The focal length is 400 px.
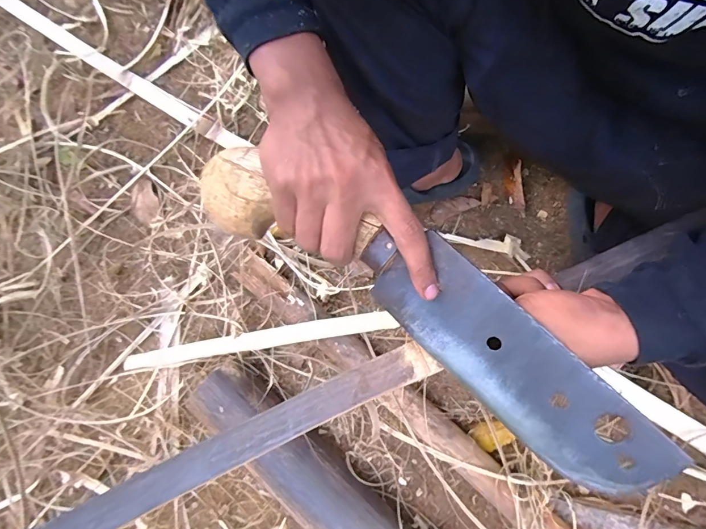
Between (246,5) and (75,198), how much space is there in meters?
0.555

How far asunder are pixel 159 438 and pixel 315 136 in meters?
0.532

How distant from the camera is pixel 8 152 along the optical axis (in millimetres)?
685

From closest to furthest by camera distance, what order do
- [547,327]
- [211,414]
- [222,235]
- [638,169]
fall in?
[547,327], [638,169], [211,414], [222,235]

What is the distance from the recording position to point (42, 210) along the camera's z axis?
68.7 cm

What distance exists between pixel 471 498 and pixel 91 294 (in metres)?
0.648

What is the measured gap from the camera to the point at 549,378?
0.257 metres

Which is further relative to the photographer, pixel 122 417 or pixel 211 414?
pixel 122 417

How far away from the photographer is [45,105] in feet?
2.366

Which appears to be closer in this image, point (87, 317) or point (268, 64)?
point (268, 64)

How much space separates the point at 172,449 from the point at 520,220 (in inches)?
23.93

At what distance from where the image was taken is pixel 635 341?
237 mm

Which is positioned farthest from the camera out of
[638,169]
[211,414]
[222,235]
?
[222,235]

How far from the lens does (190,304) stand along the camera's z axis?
0.628 metres

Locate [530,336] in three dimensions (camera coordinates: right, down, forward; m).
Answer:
(0.117, 0.046, 0.255)

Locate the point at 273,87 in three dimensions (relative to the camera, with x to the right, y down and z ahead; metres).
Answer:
(-0.054, -0.122, 0.268)

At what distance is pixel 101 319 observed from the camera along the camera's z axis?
0.657 meters

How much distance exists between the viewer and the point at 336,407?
11.23 inches

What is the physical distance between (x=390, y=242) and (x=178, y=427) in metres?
0.499

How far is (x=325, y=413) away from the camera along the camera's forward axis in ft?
0.933

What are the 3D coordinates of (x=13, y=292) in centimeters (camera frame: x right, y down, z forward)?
(-52.0, 4.0, 64.8)

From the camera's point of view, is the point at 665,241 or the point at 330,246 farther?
the point at 665,241

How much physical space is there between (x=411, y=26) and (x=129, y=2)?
0.743 metres
